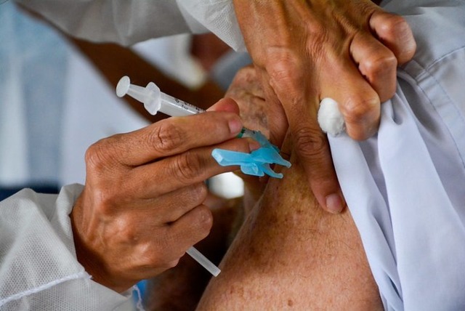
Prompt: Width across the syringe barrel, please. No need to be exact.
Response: Approximately 11 millimeters

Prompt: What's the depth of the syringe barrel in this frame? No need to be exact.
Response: Approximately 550 millimeters

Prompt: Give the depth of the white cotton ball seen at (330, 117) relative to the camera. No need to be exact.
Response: Approximately 536 millimeters

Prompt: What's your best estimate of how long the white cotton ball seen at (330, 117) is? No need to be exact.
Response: Approximately 25 millimeters

